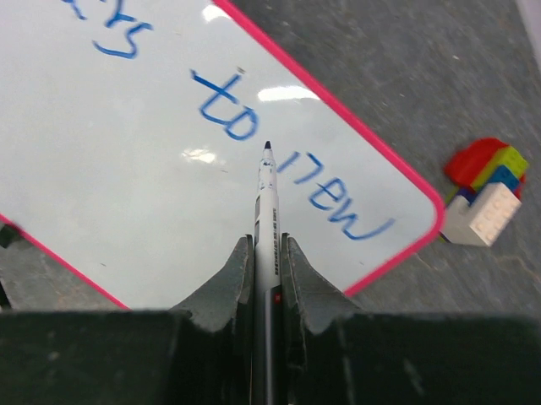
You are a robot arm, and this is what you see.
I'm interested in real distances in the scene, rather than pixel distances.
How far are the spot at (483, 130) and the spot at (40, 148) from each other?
Straight line: 0.496 metres.

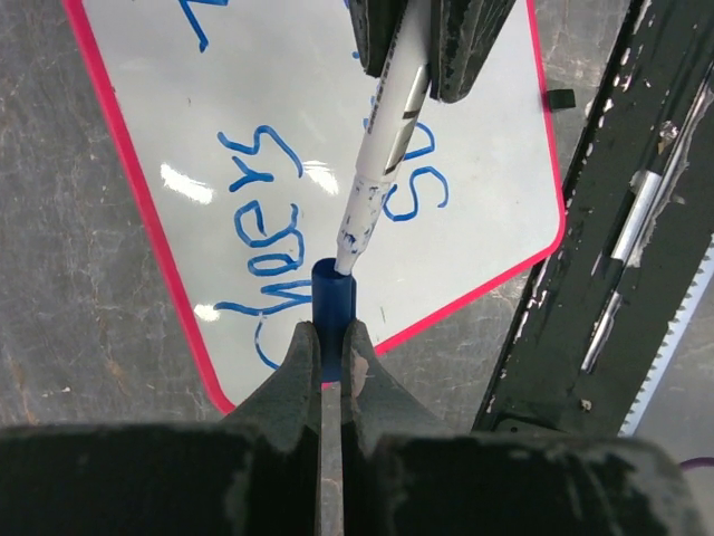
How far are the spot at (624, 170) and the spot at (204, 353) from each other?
Straight line: 0.334 metres.

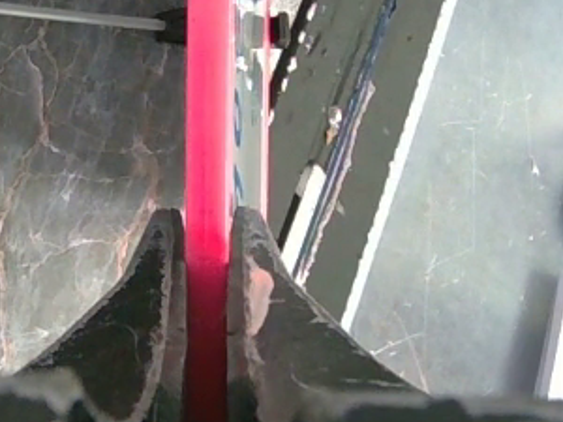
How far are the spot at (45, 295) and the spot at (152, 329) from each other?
Straight line: 0.254 metres.

